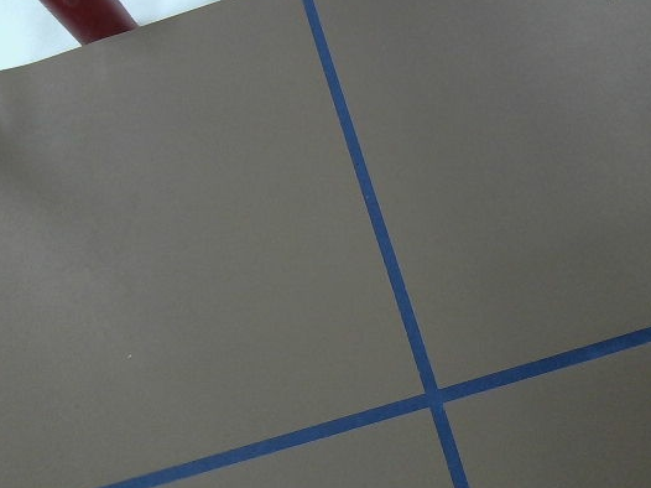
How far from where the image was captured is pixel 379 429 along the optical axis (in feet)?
1.38

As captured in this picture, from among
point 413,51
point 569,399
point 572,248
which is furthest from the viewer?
point 413,51

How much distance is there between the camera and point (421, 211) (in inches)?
18.08

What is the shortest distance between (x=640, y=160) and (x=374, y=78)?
0.744ft

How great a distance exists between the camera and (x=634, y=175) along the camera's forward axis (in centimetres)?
43.8

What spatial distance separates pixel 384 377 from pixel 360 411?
3.0cm

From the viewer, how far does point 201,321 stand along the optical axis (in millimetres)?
464

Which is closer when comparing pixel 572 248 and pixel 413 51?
pixel 572 248

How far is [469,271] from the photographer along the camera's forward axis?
0.44 m

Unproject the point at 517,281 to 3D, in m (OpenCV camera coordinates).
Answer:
(0.146, 0.029, 0.431)

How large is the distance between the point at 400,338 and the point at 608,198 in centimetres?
19.4

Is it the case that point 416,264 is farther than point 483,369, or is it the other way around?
point 416,264

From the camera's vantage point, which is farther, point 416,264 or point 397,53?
point 397,53

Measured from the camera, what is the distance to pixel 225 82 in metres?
0.52

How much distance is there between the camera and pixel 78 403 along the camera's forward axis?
46.1 centimetres

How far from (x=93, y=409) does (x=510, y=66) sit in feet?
1.44

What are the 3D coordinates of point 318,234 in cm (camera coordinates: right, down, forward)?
(-0.5, -0.8, 46.8)

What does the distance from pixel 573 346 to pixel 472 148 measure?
0.17m

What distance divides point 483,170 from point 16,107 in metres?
0.43

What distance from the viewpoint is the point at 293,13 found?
52.9cm

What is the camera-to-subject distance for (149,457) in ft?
1.45

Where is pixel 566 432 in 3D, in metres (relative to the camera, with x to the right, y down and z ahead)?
(0.168, 0.132, 0.400)

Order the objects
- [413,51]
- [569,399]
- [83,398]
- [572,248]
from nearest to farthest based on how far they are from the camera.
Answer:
1. [569,399]
2. [572,248]
3. [83,398]
4. [413,51]
